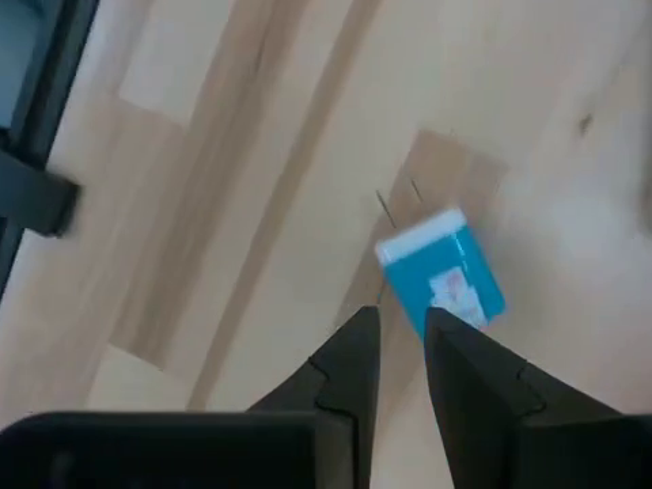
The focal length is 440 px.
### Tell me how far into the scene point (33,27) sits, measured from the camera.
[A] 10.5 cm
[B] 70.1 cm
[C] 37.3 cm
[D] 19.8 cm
D

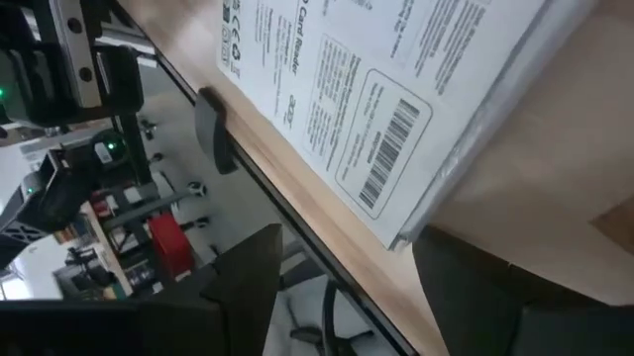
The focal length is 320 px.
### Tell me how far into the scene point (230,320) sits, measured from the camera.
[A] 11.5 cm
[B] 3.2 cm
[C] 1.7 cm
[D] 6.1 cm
D

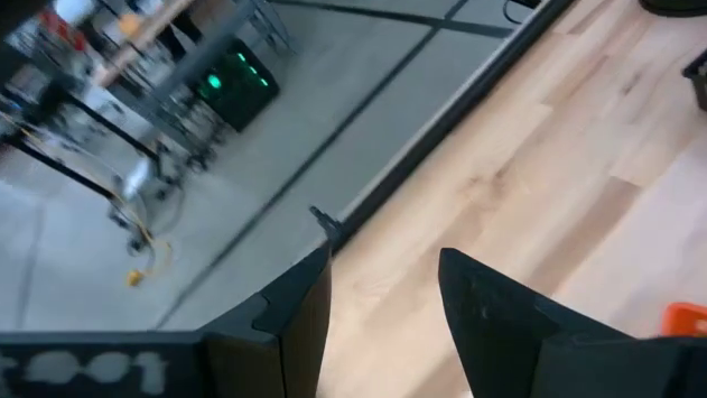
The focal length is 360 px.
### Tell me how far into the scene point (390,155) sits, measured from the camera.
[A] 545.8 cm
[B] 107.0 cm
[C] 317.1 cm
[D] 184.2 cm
D

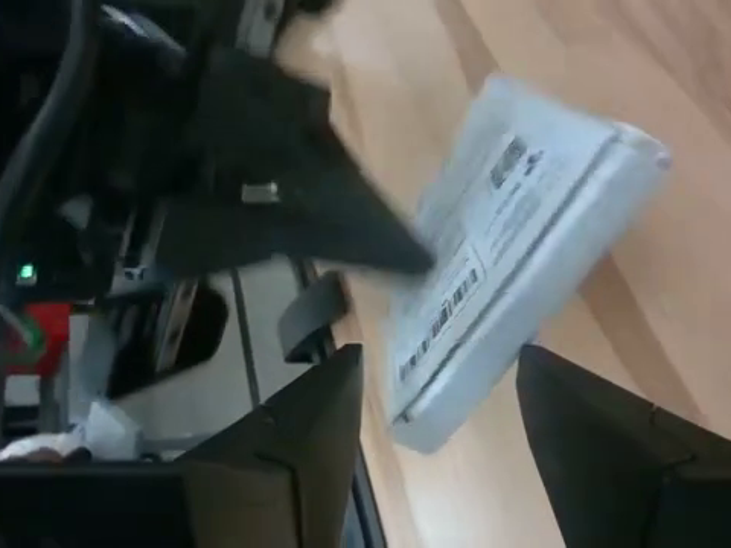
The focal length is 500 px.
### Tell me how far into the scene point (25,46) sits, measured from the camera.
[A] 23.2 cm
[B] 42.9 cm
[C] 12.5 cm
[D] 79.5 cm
C

